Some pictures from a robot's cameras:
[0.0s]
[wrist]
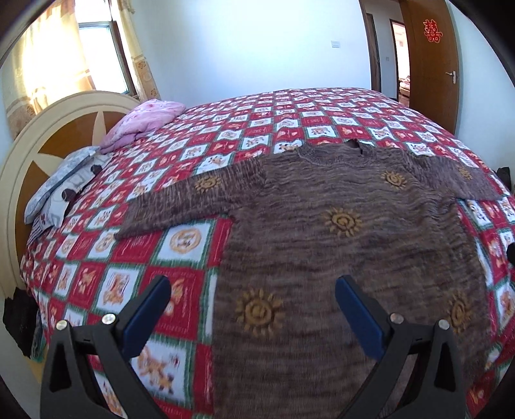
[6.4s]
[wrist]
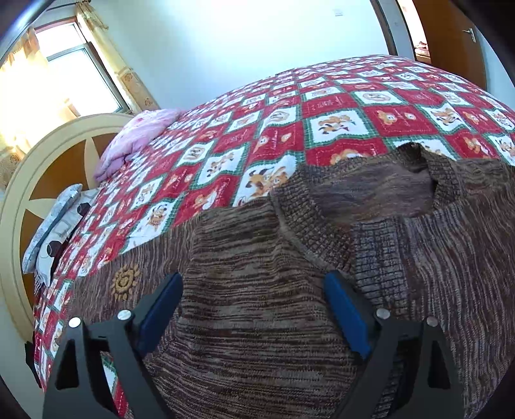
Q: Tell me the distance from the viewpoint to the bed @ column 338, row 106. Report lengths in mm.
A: 261
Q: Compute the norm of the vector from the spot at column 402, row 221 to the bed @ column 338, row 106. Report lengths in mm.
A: 252
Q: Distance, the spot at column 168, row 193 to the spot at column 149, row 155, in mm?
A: 480
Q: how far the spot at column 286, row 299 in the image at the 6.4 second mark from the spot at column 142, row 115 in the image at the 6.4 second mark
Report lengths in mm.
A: 1491
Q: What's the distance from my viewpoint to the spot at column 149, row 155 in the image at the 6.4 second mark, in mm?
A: 670
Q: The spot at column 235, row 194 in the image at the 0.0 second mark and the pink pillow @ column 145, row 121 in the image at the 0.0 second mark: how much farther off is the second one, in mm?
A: 631
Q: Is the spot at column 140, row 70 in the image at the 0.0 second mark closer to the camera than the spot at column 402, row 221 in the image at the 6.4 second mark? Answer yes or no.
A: No
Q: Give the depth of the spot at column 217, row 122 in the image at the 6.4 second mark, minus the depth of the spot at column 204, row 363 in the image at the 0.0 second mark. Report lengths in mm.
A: 351
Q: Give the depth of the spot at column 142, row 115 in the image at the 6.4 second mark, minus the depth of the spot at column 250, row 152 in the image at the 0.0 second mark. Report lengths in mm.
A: 615
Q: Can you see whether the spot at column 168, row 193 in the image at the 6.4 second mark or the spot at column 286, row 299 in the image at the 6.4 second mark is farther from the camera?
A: spot at column 168, row 193 in the image at the 6.4 second mark
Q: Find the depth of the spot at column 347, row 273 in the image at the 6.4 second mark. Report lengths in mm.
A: 96
